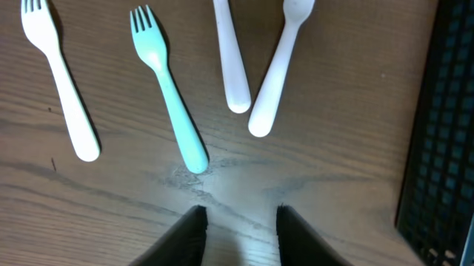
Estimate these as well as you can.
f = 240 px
**Counting everything to the gripper's left as seen by the camera, is the white fork located at (37,19) one of the things counted?**
yes

**With the camera turned upside down around its lens axis, which side of the white handle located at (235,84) would the white fork located at (37,19) be on, left or right?**
right

**Is it wrong to say that the white handle sits right of the teal fork located at (149,41) from the camera's point of view?**
no

